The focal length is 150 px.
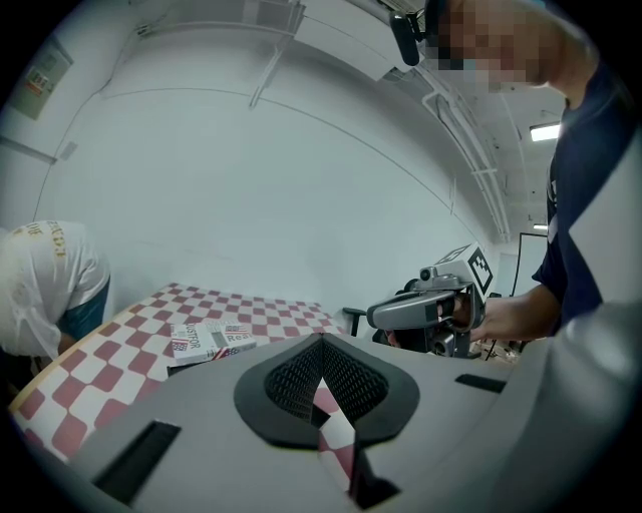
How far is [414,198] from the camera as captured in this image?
1.324m

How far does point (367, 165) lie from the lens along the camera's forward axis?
3.574 ft

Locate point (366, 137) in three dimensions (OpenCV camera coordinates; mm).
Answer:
(387, -1008, 1058)

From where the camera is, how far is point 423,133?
1.321 m

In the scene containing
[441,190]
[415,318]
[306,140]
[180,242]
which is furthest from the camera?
[441,190]

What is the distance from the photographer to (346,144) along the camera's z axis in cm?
100.5

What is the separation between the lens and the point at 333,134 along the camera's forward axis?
960 millimetres

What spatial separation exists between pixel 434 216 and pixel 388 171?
2.742 ft

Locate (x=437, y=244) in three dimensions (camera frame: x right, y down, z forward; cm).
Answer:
(140.8, -13.9, 155.6)

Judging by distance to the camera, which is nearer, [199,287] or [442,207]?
[199,287]

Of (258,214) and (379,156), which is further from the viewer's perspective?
(379,156)

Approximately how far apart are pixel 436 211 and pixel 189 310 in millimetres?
2308

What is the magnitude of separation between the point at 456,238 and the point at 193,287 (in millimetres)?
2961

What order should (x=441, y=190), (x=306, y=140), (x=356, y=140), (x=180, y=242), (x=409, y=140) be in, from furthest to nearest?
(x=441, y=190), (x=409, y=140), (x=356, y=140), (x=306, y=140), (x=180, y=242)

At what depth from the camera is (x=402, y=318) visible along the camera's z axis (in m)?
0.145

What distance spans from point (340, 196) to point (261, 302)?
88.4cm

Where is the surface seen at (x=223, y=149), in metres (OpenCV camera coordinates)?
(-0.608, -0.667, 0.729)

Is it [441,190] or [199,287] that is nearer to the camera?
[199,287]

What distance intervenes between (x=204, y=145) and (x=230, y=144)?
6.81 inches

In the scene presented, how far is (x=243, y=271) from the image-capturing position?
34.31 inches

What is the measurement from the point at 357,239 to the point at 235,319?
0.943 m

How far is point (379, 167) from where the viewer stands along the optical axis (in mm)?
1133

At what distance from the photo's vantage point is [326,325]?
0.767m
